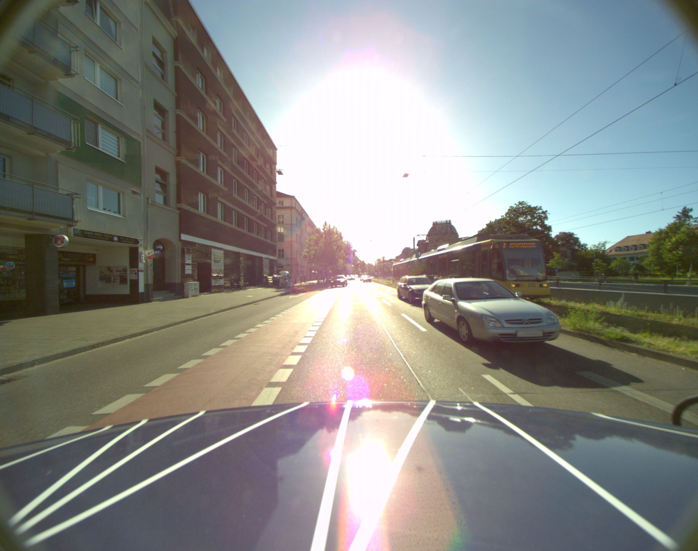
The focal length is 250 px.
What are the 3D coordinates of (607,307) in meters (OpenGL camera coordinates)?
(9.84, -1.10, -9.38)

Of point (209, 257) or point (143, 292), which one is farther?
point (209, 257)

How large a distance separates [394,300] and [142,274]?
48.5 feet

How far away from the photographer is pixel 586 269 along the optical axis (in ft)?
249

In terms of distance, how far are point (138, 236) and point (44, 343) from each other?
336 inches

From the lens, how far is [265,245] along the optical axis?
31682 mm

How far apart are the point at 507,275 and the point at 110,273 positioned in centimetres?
2044

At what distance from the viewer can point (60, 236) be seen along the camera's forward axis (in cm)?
964

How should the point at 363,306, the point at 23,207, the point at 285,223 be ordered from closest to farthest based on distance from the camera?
the point at 23,207 → the point at 363,306 → the point at 285,223

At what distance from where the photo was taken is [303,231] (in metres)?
54.9

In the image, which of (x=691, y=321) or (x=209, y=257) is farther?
(x=209, y=257)

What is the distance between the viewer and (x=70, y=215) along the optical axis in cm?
908

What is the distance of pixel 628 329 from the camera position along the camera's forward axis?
6.44 meters

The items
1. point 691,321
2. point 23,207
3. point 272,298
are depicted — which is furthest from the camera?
point 272,298

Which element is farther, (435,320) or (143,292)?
(143,292)

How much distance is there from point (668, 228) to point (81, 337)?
299 feet

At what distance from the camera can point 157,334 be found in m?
7.75

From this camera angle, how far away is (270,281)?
108 feet

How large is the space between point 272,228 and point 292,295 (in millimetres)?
16376

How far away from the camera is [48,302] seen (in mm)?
9371

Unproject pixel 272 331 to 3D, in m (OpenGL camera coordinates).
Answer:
(-2.45, -1.67, -7.74)

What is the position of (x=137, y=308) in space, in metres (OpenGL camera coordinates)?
(-10.92, -1.53, -12.55)

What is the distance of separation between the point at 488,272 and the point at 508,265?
1218mm
